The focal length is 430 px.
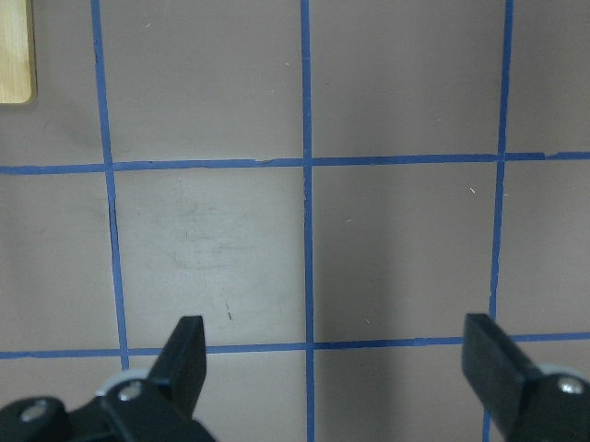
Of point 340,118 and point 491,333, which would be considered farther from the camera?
point 340,118

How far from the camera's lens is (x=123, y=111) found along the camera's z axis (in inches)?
19.83

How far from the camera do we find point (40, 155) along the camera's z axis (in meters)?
0.508

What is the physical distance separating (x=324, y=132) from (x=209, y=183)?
0.152 m

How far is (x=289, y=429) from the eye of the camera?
57.3 cm

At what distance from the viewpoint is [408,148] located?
0.521 metres

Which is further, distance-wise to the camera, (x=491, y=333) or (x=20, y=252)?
(x=20, y=252)

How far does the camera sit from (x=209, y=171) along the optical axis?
518 millimetres

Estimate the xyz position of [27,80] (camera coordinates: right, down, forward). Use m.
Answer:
(-0.313, -0.158, 0.488)

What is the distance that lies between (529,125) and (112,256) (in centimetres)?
53.3

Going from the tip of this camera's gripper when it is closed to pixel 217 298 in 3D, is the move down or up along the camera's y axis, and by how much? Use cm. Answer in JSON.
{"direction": "down", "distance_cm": 6.1}

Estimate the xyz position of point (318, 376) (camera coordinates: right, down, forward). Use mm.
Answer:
(21, 205, 563)

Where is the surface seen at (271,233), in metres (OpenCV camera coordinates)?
(-0.038, 0.017, 0.532)

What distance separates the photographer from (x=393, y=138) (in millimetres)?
519

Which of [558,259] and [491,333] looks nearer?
[491,333]

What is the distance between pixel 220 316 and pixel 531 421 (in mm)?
493

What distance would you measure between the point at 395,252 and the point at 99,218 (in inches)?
14.38

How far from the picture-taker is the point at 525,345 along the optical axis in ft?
1.858

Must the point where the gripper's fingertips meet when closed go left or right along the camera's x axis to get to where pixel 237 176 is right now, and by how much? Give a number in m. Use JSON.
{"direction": "left", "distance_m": 0.090}

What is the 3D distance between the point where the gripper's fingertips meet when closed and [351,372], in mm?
439

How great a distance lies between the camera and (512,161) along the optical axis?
528 millimetres

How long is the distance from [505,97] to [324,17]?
236mm

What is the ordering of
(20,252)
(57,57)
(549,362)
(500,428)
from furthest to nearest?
(549,362) > (20,252) > (57,57) > (500,428)

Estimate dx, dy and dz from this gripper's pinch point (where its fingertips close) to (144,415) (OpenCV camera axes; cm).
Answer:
(-4.5, 0.2, -6.9)

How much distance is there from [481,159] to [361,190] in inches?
5.94

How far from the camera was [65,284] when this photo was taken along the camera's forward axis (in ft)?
1.748

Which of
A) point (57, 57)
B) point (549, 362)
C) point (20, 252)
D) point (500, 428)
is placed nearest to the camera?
point (500, 428)
